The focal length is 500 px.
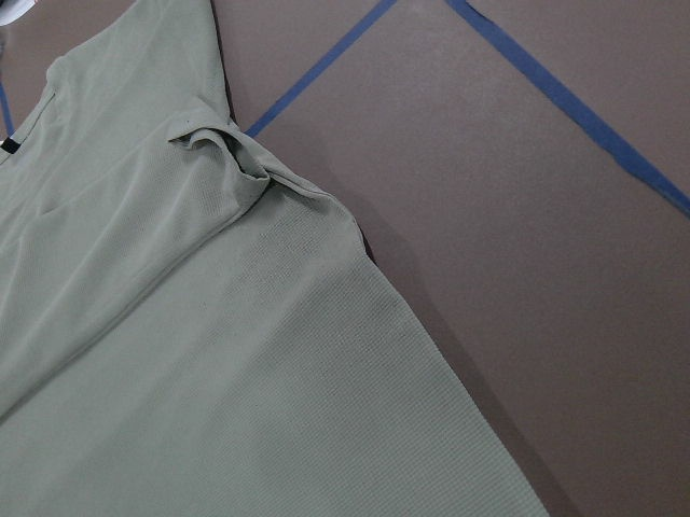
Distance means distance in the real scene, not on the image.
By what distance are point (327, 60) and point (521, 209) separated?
177 millimetres

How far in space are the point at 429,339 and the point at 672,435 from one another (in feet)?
0.36

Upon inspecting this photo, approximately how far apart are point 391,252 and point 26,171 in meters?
0.42

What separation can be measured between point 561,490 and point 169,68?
41.8 cm

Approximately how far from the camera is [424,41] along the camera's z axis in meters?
0.31

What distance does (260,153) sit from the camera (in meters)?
0.34

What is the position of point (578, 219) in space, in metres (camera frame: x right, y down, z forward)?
(0.114, -0.018, 0.244)

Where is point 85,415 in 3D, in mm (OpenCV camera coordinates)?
(-195, 119, 372)

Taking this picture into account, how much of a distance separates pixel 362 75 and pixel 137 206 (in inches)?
8.12

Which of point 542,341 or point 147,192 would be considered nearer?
point 542,341

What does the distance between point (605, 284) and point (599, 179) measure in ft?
0.17

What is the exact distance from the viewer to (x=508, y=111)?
275 mm

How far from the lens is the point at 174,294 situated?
0.36m

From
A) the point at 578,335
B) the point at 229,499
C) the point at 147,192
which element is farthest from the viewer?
the point at 147,192

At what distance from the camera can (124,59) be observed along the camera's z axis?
1.538ft

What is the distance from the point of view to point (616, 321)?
226 millimetres

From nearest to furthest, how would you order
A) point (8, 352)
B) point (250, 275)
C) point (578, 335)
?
point (578, 335)
point (250, 275)
point (8, 352)

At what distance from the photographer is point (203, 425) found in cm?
31.9

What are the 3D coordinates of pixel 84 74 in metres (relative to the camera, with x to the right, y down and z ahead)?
(-0.261, -0.182, 0.495)

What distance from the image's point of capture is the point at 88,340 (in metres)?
0.39

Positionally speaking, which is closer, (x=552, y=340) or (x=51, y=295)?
(x=552, y=340)

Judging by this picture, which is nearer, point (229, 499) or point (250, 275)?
point (229, 499)

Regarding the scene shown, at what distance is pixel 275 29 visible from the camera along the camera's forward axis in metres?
0.38
